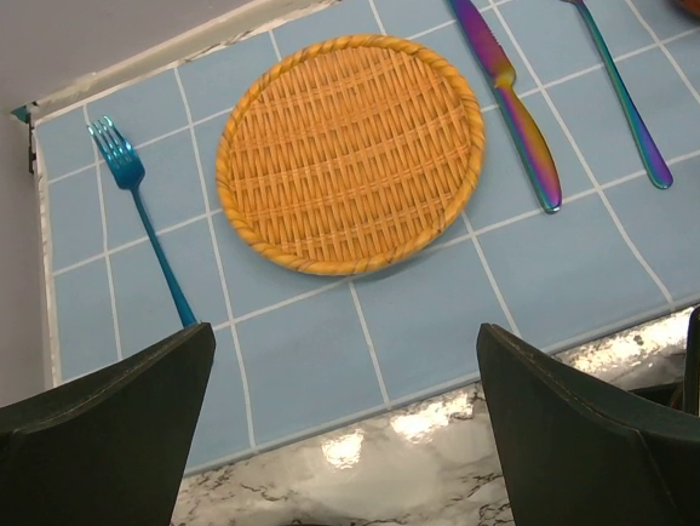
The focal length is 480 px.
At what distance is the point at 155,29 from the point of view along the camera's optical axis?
0.419m

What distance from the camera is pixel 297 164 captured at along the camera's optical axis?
328mm

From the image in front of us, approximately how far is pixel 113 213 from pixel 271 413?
199mm

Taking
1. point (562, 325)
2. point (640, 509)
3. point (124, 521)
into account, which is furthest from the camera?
point (562, 325)

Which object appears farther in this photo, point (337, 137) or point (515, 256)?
point (337, 137)

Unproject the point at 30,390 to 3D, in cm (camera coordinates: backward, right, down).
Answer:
(-33.8, -22.7, 9.1)

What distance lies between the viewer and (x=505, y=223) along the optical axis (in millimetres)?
292

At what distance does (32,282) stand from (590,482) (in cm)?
42.7

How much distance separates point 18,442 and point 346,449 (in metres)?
0.222

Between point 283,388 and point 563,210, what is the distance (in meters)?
0.202

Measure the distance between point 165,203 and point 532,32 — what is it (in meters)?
0.292

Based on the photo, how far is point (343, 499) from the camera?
0.854ft

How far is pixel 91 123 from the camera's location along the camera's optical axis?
39.7cm

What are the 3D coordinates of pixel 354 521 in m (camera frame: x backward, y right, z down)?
(-0.256, 0.002, 0.142)

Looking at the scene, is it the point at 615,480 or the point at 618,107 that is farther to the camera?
the point at 618,107

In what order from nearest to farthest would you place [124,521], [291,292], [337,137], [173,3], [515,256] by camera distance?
[124,521] → [515,256] → [291,292] → [337,137] → [173,3]

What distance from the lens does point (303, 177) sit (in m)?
0.324

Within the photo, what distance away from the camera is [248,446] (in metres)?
0.279

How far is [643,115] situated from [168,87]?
35.0 centimetres

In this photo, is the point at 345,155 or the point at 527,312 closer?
the point at 527,312

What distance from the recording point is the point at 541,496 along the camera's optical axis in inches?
3.74

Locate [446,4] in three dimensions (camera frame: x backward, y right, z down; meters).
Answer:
(-0.360, 0.073, -0.195)

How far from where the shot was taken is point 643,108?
298 mm
